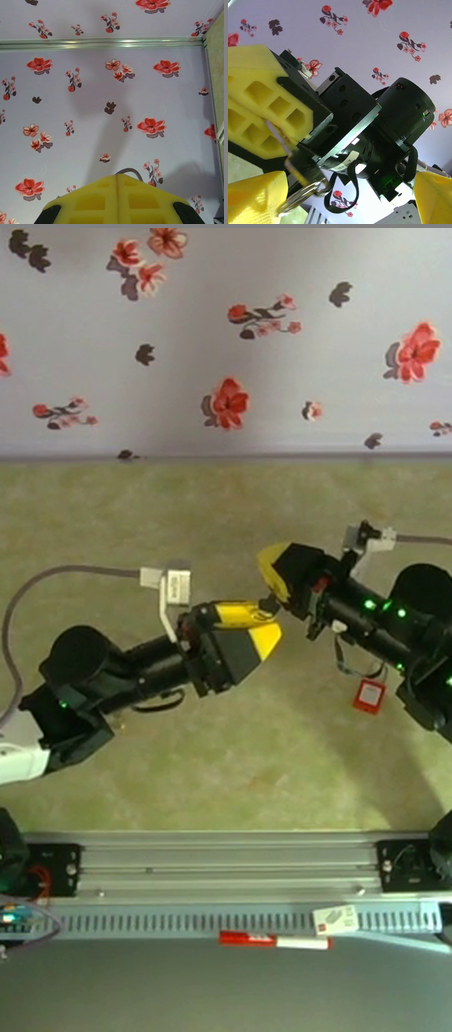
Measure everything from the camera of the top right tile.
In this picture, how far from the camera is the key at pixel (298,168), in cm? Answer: 11.0 cm
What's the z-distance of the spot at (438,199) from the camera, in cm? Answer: 6.9 cm
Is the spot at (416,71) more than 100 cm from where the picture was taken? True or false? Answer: False
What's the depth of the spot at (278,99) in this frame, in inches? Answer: 3.6 in
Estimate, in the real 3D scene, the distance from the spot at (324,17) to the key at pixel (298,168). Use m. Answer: 0.662 m
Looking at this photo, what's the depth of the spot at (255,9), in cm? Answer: 66.7 cm
